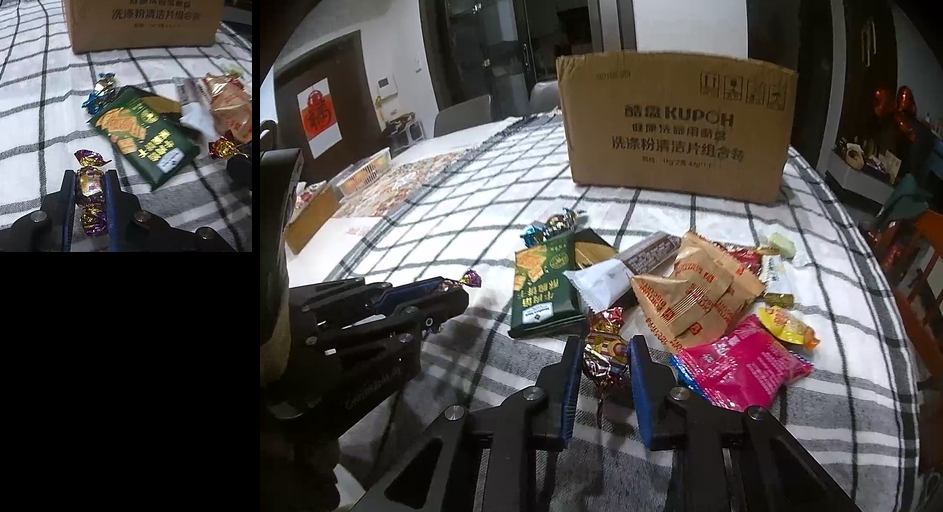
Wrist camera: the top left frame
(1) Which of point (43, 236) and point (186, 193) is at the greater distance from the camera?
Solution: Point (186, 193).
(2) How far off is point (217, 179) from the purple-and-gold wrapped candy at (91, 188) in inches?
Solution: roughly 4.4 in
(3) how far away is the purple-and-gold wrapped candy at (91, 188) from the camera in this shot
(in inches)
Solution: Roughly 4.4 in.
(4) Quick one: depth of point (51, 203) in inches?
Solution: Somewhere near 3.4 in.
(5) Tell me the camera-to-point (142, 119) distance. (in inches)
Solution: Depth: 6.9 in.
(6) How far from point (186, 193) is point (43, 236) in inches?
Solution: It comes to 4.6 in.
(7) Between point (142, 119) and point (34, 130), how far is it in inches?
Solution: Around 3.8 in, point to point.
